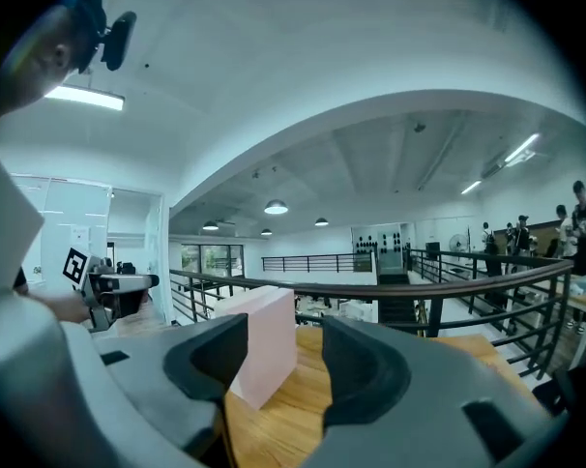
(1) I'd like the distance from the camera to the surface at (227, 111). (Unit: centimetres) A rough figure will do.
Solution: approx. 150 cm
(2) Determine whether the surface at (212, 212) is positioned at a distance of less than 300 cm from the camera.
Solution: no
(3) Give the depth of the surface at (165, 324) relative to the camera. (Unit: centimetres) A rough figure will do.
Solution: approx. 179 cm
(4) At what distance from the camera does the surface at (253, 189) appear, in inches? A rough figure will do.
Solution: approx. 183 in
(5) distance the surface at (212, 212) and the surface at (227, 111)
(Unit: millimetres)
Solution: approx. 4812 mm
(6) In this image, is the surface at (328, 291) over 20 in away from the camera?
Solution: yes
